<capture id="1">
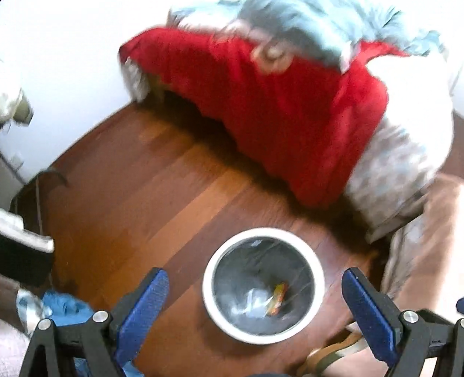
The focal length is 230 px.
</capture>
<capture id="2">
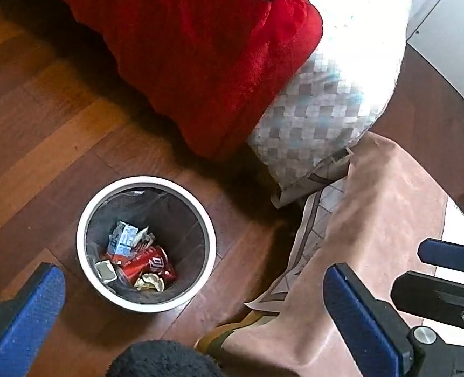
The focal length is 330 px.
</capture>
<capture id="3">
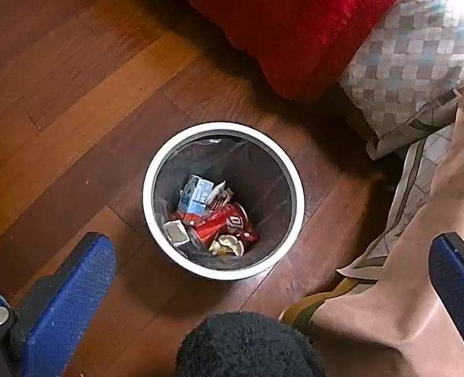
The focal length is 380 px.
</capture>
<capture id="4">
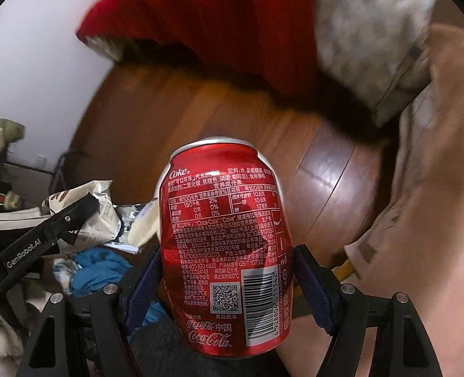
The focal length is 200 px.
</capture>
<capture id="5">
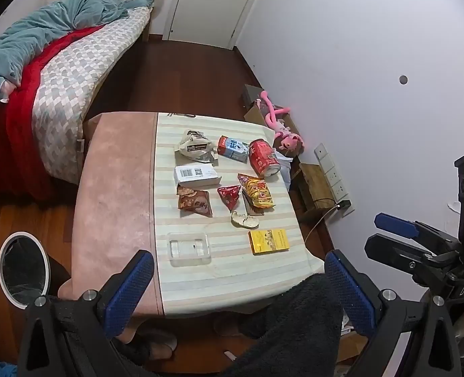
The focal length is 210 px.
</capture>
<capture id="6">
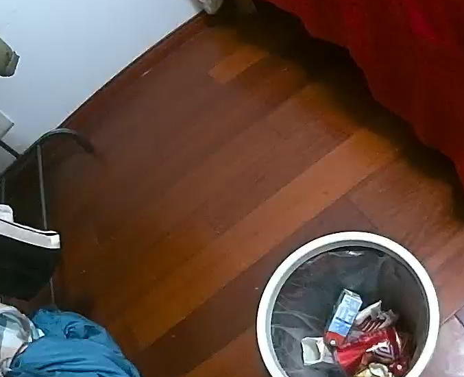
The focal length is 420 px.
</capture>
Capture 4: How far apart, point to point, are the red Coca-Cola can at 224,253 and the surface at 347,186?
50.0 cm.
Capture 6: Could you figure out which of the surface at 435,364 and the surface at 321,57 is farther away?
The surface at 321,57.
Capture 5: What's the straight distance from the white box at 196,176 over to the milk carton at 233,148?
13.9 cm.
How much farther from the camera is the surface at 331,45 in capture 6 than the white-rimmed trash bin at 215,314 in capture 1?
80.3 cm.
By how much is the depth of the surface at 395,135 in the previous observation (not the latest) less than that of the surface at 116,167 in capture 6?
59.6 cm.
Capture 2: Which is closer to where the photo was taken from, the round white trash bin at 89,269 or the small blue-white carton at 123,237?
The round white trash bin.
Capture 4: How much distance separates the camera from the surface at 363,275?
19.4 cm.
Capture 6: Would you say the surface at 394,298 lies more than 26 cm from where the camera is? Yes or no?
Yes.
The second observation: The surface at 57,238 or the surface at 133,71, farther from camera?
The surface at 133,71.
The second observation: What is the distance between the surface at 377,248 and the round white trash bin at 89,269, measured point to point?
45.6 cm.
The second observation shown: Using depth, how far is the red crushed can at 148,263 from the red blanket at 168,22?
53.1 cm.
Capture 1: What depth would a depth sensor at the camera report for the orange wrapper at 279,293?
57.7 cm.
